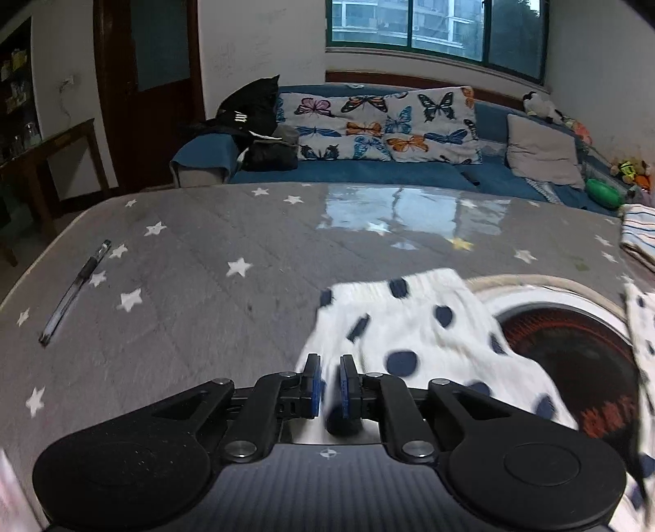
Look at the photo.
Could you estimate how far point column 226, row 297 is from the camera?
22.8 cm

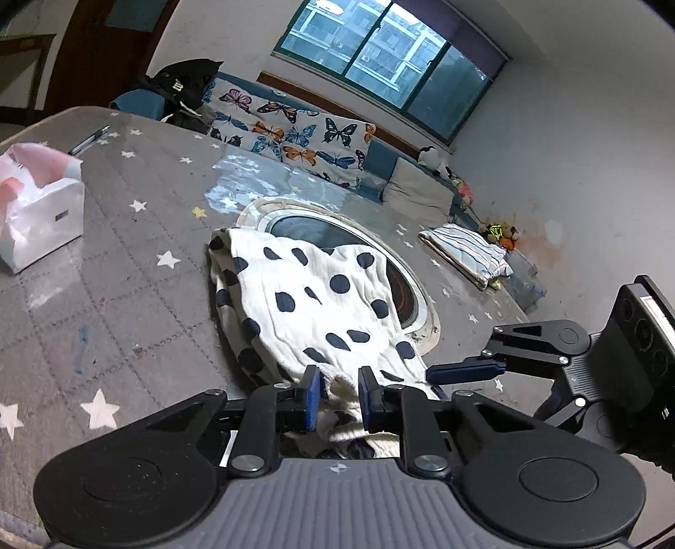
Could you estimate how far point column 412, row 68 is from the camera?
242.3 cm

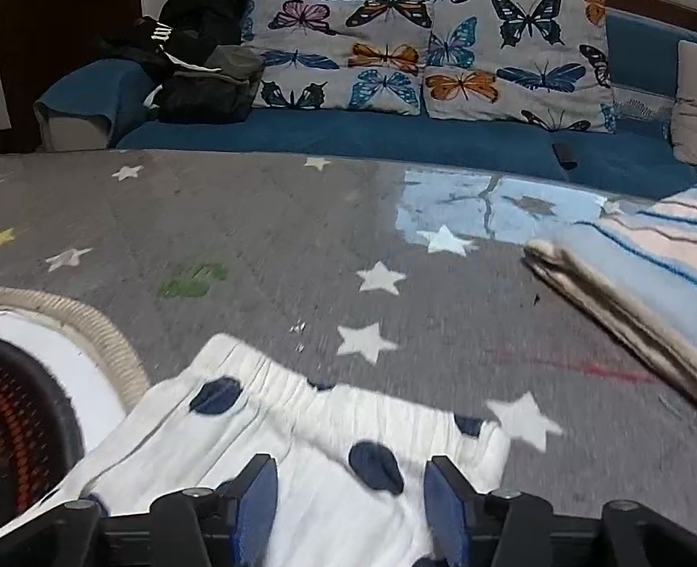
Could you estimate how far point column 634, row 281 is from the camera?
22.5 cm

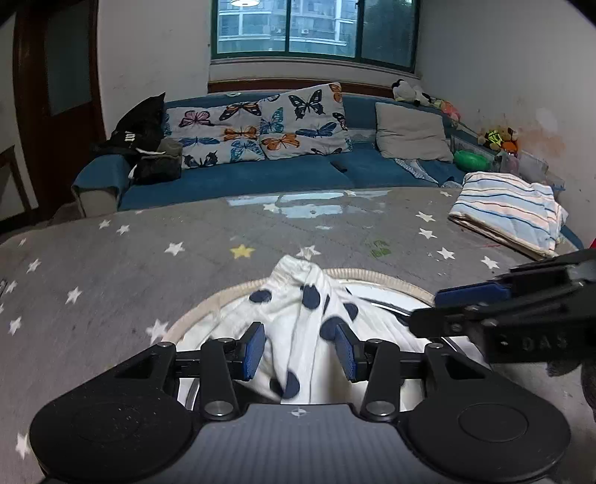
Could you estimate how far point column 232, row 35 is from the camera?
184.4 cm

